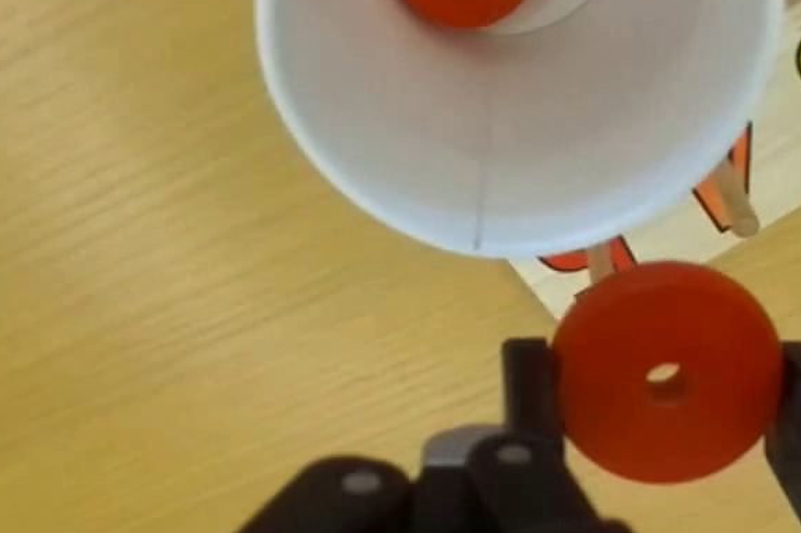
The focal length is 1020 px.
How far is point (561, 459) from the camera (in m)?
0.127
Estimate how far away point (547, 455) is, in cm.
12.7
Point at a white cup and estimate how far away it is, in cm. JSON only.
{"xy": [510, 144], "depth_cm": 22.8}
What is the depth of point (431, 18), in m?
0.260
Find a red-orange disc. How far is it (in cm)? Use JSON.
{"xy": [671, 370], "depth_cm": 16.3}
